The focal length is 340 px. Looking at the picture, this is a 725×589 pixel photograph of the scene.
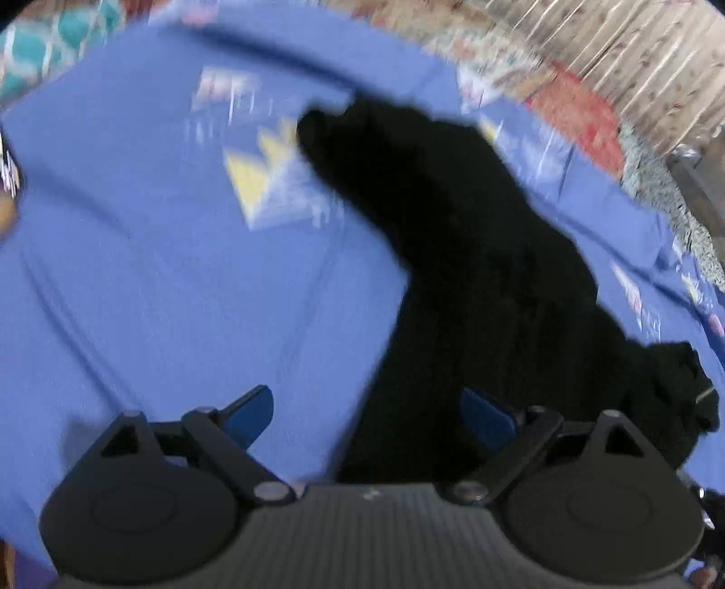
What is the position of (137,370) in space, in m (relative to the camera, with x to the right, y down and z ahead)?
(-0.118, 0.029, 0.138)

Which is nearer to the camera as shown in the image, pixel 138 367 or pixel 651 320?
pixel 138 367

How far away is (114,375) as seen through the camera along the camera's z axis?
0.428ft

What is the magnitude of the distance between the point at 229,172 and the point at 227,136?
0.051 m

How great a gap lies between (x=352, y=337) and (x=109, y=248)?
162 millimetres

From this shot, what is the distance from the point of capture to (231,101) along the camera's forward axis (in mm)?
266

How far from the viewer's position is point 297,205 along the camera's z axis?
22.8 cm

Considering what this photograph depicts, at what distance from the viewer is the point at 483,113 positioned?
1.310 ft

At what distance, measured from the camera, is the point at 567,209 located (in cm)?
40.8

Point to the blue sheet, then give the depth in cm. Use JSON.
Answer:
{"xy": [150, 254], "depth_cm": 16.6}

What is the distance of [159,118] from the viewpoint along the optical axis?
8.72 inches

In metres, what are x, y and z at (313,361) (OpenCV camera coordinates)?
(-0.032, 0.027, 0.183)

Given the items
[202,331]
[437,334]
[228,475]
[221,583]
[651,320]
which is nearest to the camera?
[221,583]

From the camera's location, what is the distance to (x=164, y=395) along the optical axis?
0.139m

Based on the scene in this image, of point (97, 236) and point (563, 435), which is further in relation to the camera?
point (97, 236)

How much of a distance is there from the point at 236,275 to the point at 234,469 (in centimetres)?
14.1

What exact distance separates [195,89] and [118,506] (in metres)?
0.374

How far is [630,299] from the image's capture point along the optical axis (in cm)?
38.5

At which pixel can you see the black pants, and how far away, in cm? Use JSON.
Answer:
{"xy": [476, 272], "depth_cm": 20.2}
